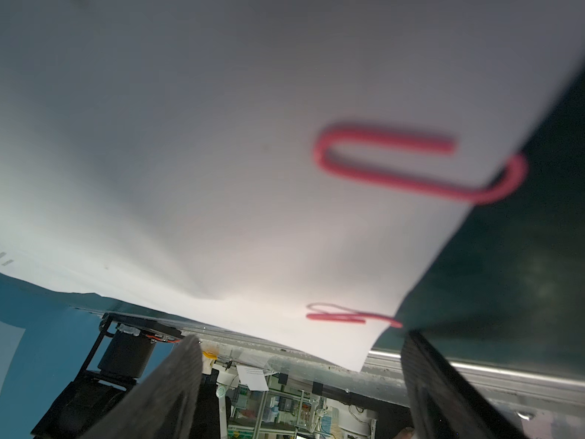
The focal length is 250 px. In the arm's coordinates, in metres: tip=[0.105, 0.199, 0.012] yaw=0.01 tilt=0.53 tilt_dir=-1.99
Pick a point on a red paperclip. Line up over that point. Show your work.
Red paperclip: pixel (354, 316)
Spot straight below the gripper: (305, 315)
Offset right in the image ~ 0.017 m
Offset up in the image ~ 0.011 m
Image right, in the arm's axes = (cos(yaw), sin(yaw)) = (cos(0.01), sin(0.01)) = (1.000, 0.010)
Image up, in the arm's axes = (-sin(yaw), cos(yaw)) = (-0.010, 1.000)
Move = offset right * image right + offset up * image up = 0.017 * (1.000, 0.010) + 0.011 * (-0.010, 1.000) = (0.017, 0.011) m
Goal = tip + move = (0.105, 0.199) + (0.017, 0.011) = (0.122, 0.210) m
Length of the move = sqrt(0.017**2 + 0.011**2) = 0.02025 m
Lined up before moving (within 0.02 m)? 0.02025 >= 0.02, so no
